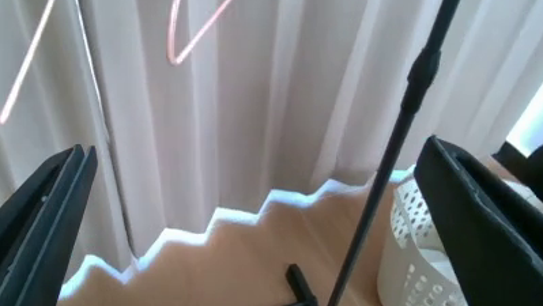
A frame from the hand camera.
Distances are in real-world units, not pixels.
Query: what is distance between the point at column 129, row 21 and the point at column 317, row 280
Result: 0.89 meters
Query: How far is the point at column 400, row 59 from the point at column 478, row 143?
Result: 0.68 meters
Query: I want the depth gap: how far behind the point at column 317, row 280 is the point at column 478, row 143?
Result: 0.40 meters
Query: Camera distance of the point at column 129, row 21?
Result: 0.86 meters
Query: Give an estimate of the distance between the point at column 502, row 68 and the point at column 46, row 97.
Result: 1.31 meters
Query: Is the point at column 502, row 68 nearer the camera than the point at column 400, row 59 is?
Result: No
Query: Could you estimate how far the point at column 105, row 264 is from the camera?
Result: 1.27 meters
